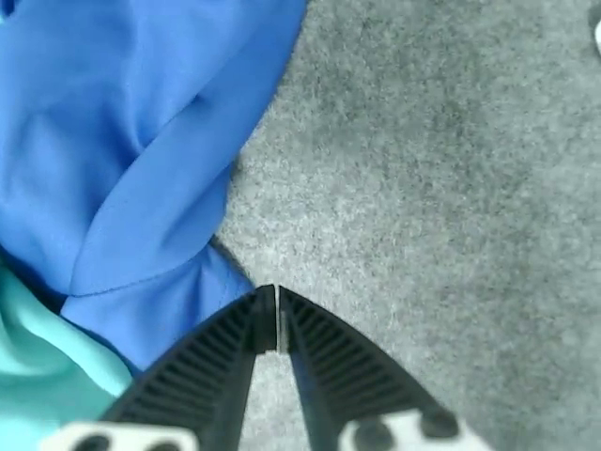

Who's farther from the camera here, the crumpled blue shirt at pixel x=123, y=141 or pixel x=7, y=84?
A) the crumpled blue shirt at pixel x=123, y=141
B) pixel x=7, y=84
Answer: A) the crumpled blue shirt at pixel x=123, y=141
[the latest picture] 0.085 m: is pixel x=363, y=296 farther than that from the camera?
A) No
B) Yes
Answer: B) Yes
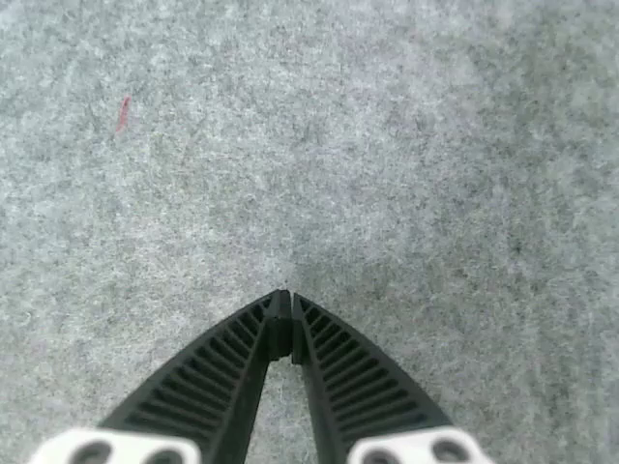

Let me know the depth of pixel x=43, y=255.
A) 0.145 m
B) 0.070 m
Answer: A) 0.145 m
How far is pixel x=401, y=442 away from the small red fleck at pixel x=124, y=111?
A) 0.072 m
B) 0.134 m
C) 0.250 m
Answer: B) 0.134 m
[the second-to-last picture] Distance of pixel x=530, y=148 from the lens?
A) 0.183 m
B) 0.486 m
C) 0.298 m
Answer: A) 0.183 m
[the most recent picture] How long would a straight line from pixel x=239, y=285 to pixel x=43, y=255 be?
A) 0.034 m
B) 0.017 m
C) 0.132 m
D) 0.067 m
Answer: D) 0.067 m
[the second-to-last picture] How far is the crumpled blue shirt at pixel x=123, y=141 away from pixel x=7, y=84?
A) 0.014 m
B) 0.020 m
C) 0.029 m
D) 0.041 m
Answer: D) 0.041 m
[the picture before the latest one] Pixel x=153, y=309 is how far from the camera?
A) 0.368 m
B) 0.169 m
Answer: B) 0.169 m
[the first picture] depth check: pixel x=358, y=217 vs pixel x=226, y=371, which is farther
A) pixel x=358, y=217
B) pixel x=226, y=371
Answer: A) pixel x=358, y=217
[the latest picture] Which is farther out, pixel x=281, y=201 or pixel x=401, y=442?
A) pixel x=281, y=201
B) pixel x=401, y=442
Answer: A) pixel x=281, y=201
